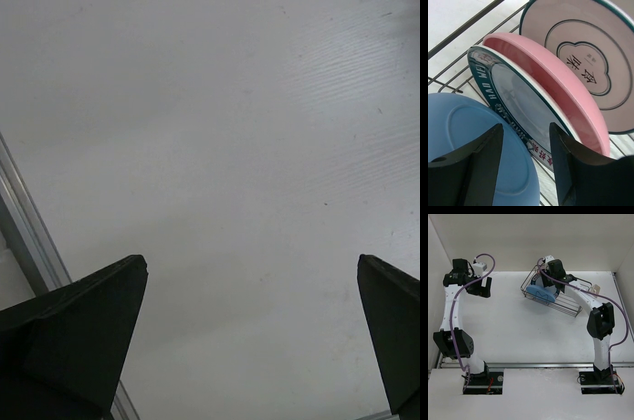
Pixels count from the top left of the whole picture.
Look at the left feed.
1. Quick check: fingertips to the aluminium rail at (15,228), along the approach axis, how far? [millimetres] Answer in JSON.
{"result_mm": 159}
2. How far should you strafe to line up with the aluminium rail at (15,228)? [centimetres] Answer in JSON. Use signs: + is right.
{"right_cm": -26.4}
